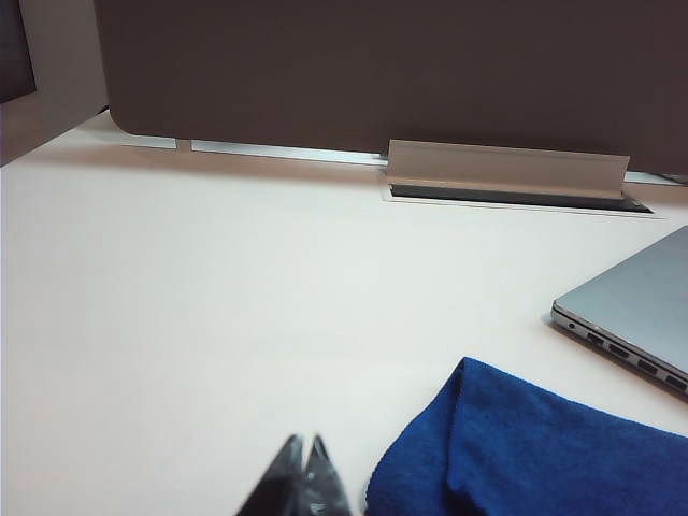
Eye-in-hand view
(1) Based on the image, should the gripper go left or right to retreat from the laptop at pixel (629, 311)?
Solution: left
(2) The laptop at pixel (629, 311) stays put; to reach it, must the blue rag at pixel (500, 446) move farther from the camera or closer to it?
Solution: farther
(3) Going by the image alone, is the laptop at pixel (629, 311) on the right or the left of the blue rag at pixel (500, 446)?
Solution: right
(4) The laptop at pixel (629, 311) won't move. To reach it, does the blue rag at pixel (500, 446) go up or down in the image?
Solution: up
